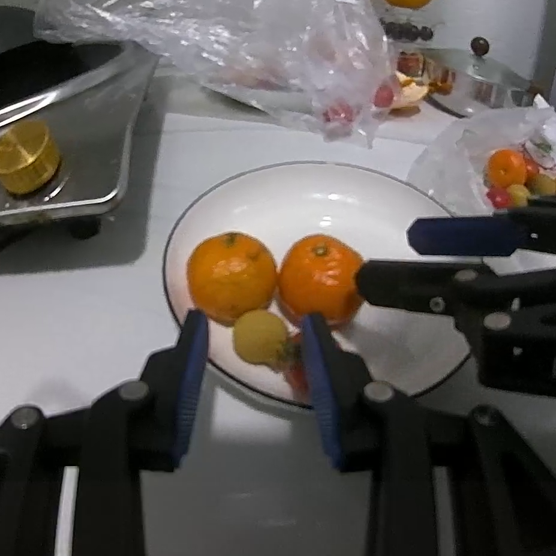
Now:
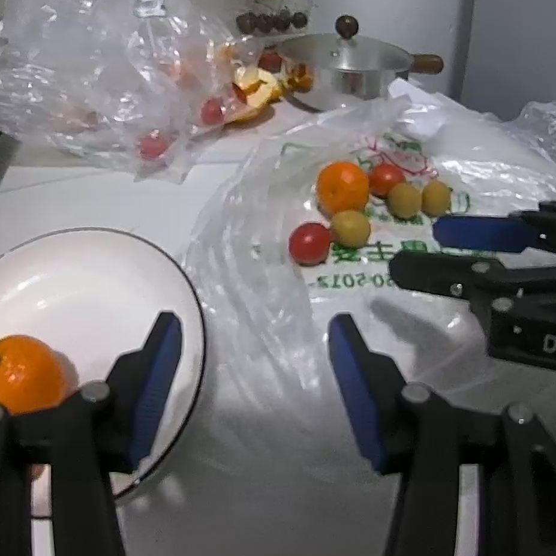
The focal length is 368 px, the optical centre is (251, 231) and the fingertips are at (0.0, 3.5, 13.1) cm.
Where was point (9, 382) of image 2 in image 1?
[321, 279]
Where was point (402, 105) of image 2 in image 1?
[546, 114]
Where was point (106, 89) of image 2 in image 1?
[308, 54]
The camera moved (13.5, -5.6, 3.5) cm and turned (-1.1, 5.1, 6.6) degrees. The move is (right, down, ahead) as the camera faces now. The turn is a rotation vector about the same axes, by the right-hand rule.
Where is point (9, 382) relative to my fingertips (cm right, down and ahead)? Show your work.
Match in image 1: (321, 279)
Lens distortion: too large to triangulate
Depth by eye ≈ 12.9 cm
Right of the camera ≈ -10.9 cm
Down from the camera ≈ 6.8 cm
From the fingertips = (right, down, depth) - fingertips = (-10.9, 6.8, 12.9) - (0.0, 3.5, 13.1) = (-10.9, 3.3, -0.2) cm
If I closed now, would that point be between the fingertips? no
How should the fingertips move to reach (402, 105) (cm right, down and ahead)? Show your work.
Match in image 1: (546, 114)
Lens distortion: too large to triangulate
Depth by eye ≈ 24.0 cm
Right of the camera ≈ 10.9 cm
Down from the camera ≈ -9.1 cm
From the fingertips = (right, down, depth) - fingertips = (10.9, -9.1, 24.0) - (0.0, 3.5, 13.1) = (10.9, -12.6, 10.9) cm
If I closed now, would that point be between the fingertips? no
